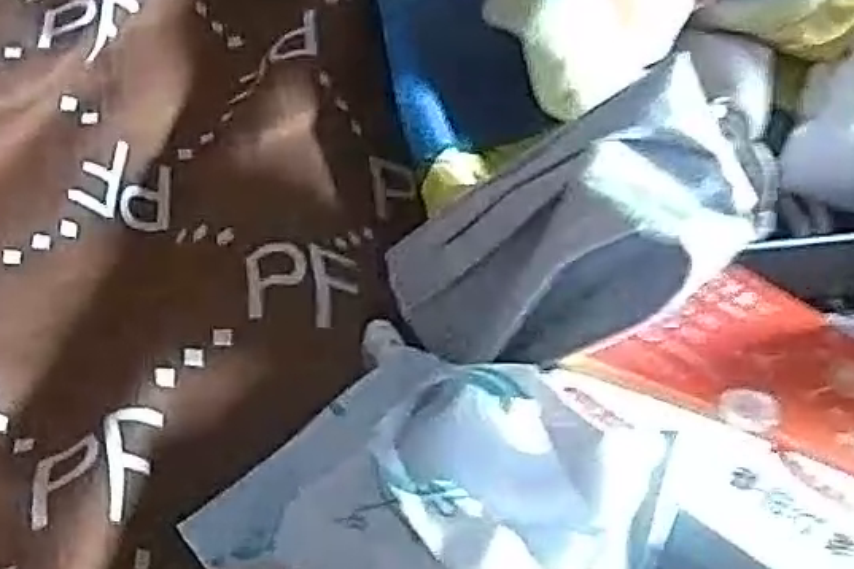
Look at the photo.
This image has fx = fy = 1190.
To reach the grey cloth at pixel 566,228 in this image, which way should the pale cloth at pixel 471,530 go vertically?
up
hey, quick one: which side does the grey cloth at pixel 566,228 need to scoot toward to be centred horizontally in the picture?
left
